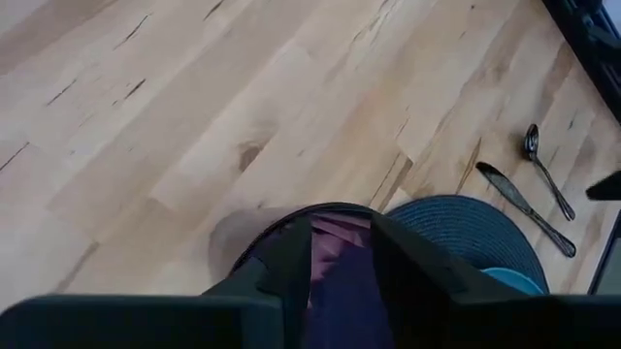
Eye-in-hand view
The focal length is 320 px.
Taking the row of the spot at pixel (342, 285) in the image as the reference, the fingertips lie above it.
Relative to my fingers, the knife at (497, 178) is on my right.
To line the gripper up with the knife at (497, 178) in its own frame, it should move 0.216 m to the right and 0.077 m down.
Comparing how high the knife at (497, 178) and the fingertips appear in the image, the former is higher.
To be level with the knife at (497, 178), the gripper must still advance 0.266 m.
